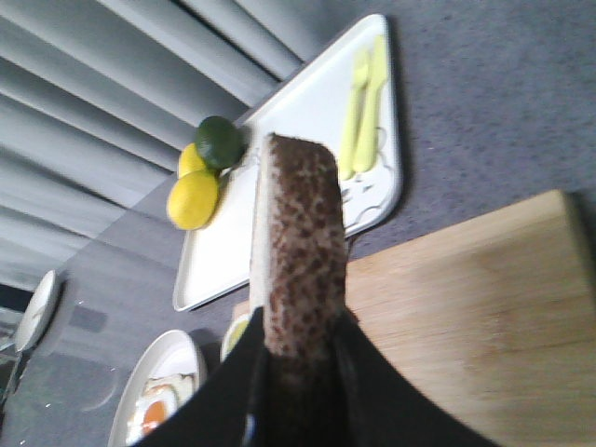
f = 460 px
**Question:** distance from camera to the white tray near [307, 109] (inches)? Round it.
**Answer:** Roughly 21 inches

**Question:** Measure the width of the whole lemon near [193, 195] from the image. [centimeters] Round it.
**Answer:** Roughly 7 centimeters

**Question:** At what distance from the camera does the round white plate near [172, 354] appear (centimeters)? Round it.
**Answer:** Roughly 54 centimeters

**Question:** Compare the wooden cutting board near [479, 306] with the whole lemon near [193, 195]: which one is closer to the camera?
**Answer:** The wooden cutting board

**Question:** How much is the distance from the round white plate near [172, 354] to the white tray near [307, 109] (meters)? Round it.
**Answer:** Roughly 0.33 meters

